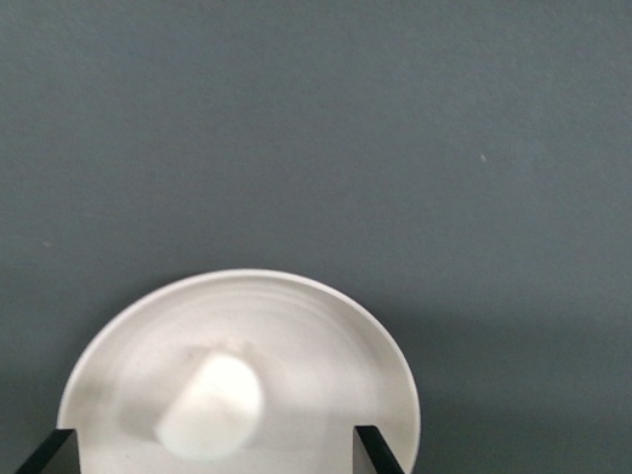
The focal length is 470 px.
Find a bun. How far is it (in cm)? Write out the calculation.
Position in the image: (209, 406)
Opposite edges: (182, 457), (252, 368)
Span in pixels = sqrt((252 - 182)^2 + (457 - 368)^2) = 113 px
True span: about 7.0 cm
Depth = focal length * true span / span in pixels = 470 * 7.0 / 113 = 29.1 cm
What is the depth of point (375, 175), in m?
0.254
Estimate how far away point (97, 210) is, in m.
0.246
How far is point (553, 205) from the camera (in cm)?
26.8
